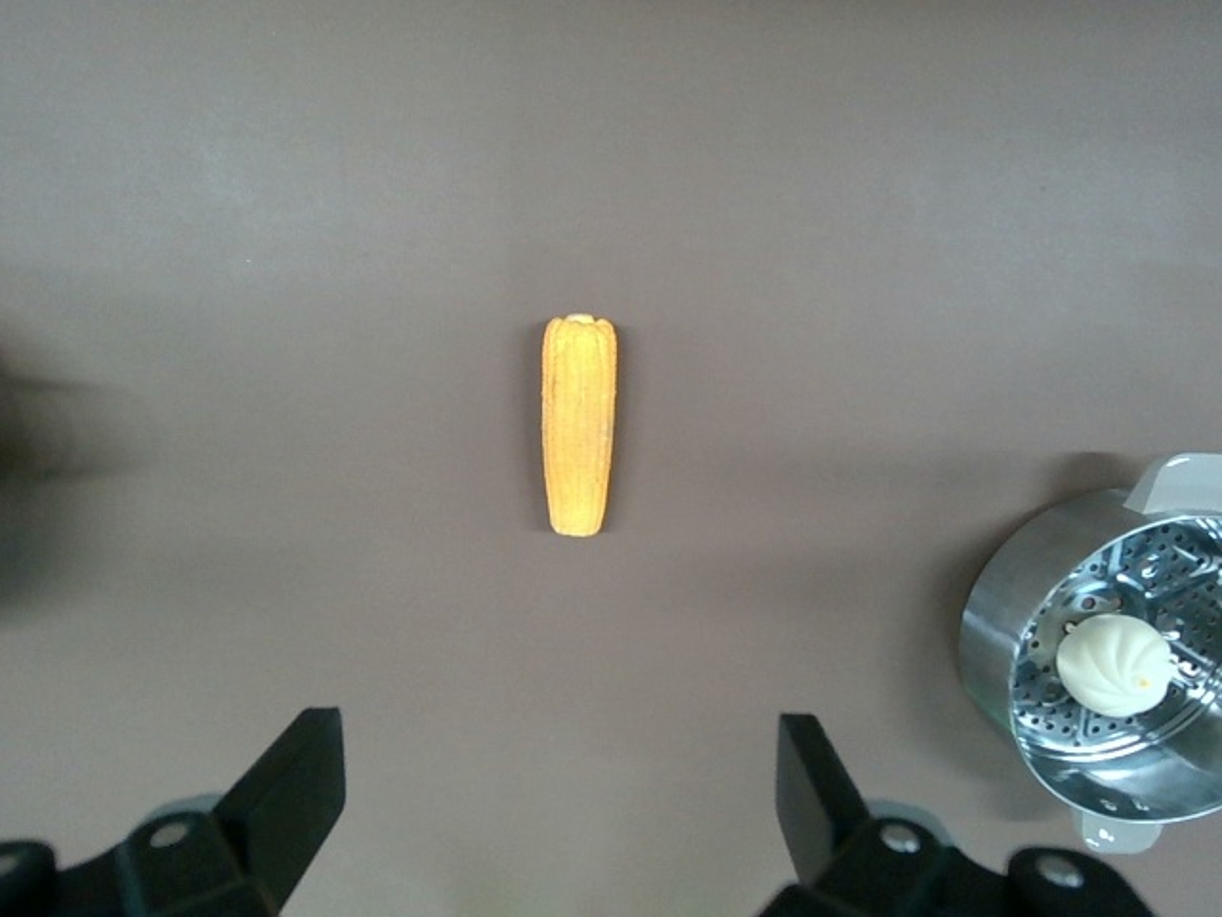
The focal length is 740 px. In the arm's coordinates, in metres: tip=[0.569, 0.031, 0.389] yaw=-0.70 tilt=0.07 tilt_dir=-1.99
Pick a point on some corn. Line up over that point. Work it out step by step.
Corn: at (579, 342)
Where the gripper would land: (584, 454)
Error right in the picture ≈ -0.002 m
Error up in the picture ≈ 0.075 m
Picture right, in the arm's axes = (cos(yaw), sin(yaw)) = (cos(-0.70), sin(-0.70)) = (0.765, -0.644)
Picture up, in the arm's axes = (-sin(yaw), cos(yaw)) = (0.644, 0.765)
Move = error right × picture right + error up × picture up = -0.002 × (0.765, -0.644) + 0.075 × (0.644, 0.765) = (0.047, 0.059) m
Goal = tip + move = (0.569, 0.031) + (0.047, 0.059) = (0.616, 0.090) m
Length of the move = √(0.047² + 0.059²) = 0.075 m
Lined up already (within 0.02 m)? 0.075 ≥ 0.02, so no
